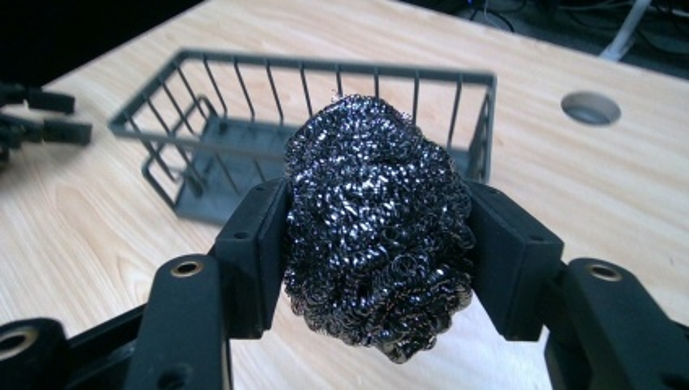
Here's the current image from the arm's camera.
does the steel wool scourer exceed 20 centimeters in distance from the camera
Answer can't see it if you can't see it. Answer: nope
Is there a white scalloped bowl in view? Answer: nope
